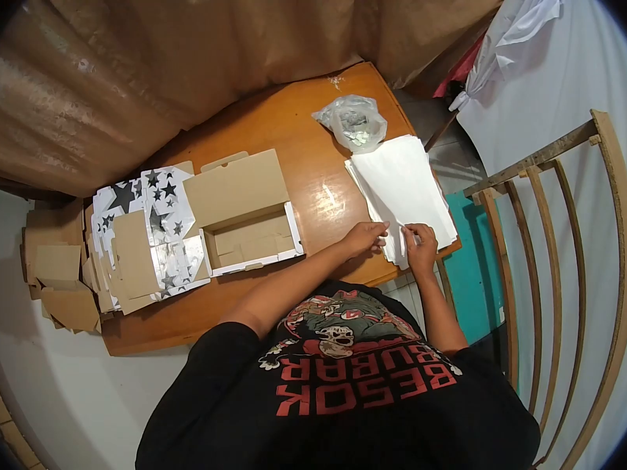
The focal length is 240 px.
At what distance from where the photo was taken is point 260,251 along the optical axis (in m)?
0.721

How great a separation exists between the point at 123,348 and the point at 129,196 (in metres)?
0.669

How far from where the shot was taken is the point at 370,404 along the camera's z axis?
0.177 metres

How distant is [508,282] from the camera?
0.619 metres

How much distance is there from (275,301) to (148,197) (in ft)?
2.017

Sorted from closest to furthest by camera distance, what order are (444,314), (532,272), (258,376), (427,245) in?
(258,376)
(444,314)
(427,245)
(532,272)

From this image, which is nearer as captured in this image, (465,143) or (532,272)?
(532,272)

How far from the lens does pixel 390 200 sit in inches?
26.37

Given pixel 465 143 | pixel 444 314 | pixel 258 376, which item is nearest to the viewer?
pixel 258 376

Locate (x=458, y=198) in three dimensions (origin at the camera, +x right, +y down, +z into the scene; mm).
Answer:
(584, -147, 844)

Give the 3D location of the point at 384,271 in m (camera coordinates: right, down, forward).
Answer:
(0.217, 0.111, 0.709)

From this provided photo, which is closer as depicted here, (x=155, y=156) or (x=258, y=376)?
(x=258, y=376)

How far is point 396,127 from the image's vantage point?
28.83 inches

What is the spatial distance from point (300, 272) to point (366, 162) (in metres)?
0.418

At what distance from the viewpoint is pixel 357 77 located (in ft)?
2.458

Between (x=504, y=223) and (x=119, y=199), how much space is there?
4.833ft

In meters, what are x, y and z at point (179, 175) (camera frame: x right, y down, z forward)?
(-0.470, -0.209, 0.737)

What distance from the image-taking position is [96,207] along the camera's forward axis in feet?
1.938

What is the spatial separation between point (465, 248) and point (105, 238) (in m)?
1.319

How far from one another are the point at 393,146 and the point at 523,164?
1.390ft

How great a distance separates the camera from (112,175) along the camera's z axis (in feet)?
2.023

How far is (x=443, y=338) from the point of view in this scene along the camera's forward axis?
1.397 feet
